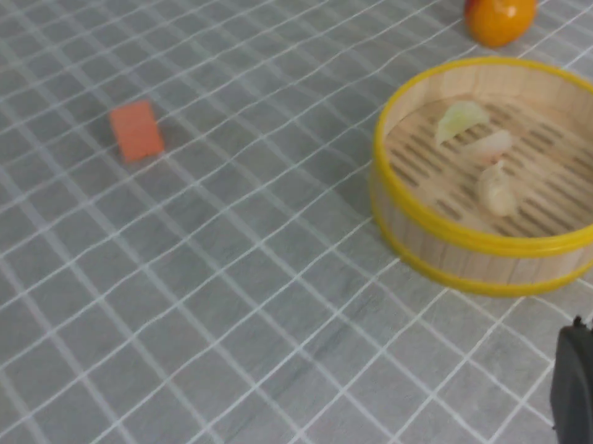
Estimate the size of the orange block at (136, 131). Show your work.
Physical span ≈ 5.1 cm
Edges: (128, 105), (144, 156)
Apparent span = √((144 - 128)² + (156 - 105)²) = 53 px
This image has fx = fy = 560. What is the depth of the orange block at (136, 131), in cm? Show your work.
Distance = focal length × physical span / apparent span = 560 × 5.1 / 53 = 53.9 cm
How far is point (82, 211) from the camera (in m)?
0.506
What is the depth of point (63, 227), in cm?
49.4
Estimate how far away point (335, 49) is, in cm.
66.2
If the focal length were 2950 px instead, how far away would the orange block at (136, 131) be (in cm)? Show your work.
Distance = focal length × physical span / apparent span = 2950 × 5.1 / 53 = 283.9 cm
